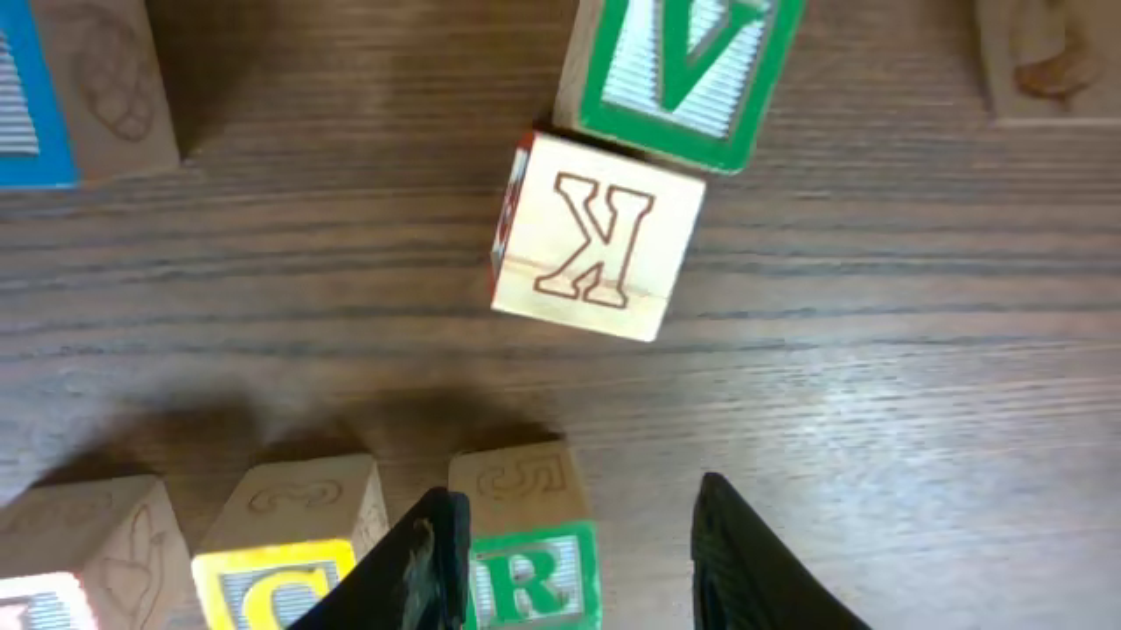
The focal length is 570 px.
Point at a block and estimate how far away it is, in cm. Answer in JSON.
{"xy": [601, 210], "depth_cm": 9.4}
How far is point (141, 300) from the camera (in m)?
0.118
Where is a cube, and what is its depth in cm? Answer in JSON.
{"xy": [302, 524], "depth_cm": 11.3}
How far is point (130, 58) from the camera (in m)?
0.095
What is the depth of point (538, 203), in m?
0.092
